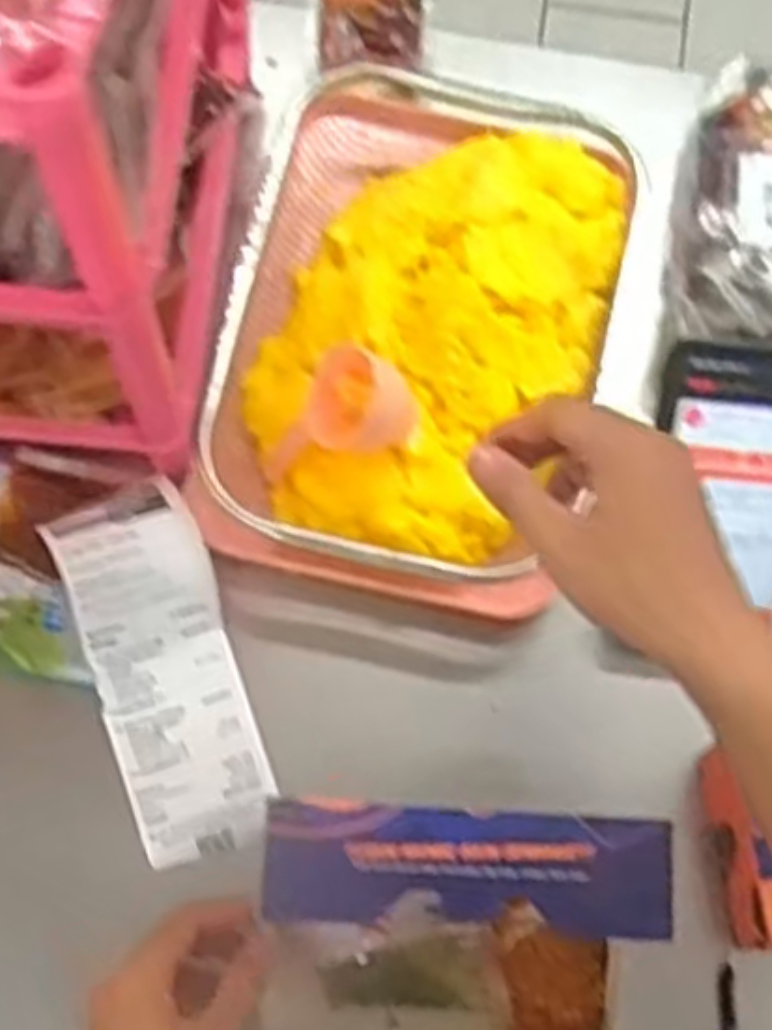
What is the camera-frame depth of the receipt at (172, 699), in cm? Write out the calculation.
Opposite edges: (112, 494), (227, 849)
True size across the view ≈ 20.3 cm
Size in pixels = √((227 − 112)² + (849 − 494)²) = 373 px
Focal length ≈ 1240 px
Depth = focal length × true size / size in pixels = 1240 × 20.3 / 373 = 67.5 cm
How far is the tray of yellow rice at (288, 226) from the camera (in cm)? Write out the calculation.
Opposite edges: (470, 85), (358, 591)
True size across the view ≈ 29.5 cm
Size in pixels = √((470 − 358)² + (591 − 85)²) = 518 px
Depth = focal length × true size / size in pixels = 1240 × 29.5 / 518 = 70.6 cm
